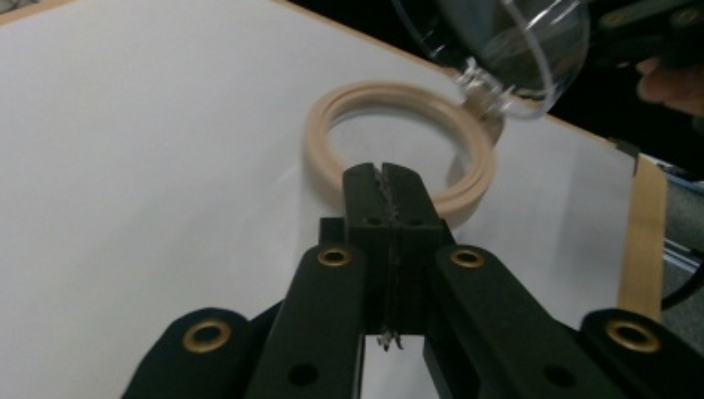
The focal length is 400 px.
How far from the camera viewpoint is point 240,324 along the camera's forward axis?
6.3cm

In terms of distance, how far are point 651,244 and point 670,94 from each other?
4.98 inches

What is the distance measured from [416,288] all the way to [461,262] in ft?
0.04

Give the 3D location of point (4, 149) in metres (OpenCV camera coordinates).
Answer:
(-0.219, -0.032, 0.249)

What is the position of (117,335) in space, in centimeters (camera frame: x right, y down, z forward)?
(-11.2, 6.5, 18.7)

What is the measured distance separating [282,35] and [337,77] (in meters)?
0.08

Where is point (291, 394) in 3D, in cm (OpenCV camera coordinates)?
(-0.7, 2.4, 4.8)

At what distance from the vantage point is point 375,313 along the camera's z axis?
0.09 metres

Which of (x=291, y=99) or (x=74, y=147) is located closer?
(x=74, y=147)

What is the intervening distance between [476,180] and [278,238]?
0.13 m

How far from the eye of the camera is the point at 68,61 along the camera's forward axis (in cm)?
31.2

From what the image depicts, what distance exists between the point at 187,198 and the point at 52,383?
4.47 inches

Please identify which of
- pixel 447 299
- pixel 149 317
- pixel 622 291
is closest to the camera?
pixel 447 299

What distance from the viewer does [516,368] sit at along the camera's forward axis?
0.05 metres

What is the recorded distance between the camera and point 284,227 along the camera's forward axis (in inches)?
9.48

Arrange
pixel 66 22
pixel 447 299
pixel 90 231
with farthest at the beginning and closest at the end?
pixel 66 22 > pixel 90 231 > pixel 447 299

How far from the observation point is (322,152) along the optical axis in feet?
0.50

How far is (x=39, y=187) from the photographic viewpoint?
0.23 meters

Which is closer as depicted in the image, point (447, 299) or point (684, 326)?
point (447, 299)

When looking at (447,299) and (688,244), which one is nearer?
(447,299)

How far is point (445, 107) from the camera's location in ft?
0.60

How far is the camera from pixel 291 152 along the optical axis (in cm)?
28.3

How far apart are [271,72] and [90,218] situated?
18.5 cm
